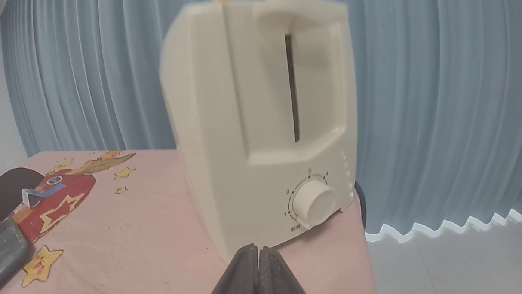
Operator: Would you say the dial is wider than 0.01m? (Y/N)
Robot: Y
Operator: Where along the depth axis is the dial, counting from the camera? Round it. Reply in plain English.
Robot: It's about 0.11m away.
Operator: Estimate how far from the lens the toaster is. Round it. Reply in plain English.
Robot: That's 0.09m.
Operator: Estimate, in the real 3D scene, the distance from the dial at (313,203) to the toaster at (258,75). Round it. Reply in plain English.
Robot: About 0.08m.
